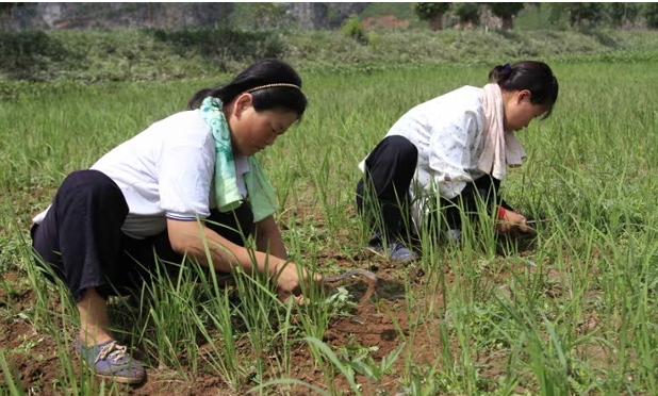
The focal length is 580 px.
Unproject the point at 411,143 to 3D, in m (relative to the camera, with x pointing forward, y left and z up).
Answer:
(2.18, -0.31, 0.21)

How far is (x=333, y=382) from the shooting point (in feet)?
4.19

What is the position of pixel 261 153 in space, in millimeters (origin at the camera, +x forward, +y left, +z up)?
(3850, 451, 295)

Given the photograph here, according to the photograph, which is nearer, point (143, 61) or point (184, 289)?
point (184, 289)

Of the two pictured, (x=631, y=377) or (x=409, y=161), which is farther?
(x=409, y=161)

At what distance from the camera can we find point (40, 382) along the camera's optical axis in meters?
1.46

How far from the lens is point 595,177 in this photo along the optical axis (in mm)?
2162

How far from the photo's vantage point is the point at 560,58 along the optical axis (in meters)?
17.3

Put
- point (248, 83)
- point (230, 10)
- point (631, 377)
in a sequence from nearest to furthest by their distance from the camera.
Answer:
point (631, 377)
point (248, 83)
point (230, 10)

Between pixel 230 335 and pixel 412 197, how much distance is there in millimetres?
1139

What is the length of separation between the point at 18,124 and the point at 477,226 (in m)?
4.16

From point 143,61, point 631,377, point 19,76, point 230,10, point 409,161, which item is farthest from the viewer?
point 230,10

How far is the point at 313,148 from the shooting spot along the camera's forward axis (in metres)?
3.76

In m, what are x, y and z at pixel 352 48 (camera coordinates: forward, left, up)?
(21.11, -0.88, 5.48)

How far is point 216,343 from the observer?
1.61 meters

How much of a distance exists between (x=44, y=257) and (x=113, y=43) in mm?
16732

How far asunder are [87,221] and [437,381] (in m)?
0.92

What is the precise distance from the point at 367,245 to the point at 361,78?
26.1 feet

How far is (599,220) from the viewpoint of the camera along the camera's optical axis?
80.1 inches

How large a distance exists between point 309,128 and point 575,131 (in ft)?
5.98

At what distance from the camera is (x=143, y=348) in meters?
1.60

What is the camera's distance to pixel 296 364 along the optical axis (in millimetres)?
1481

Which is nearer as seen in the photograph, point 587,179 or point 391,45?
point 587,179
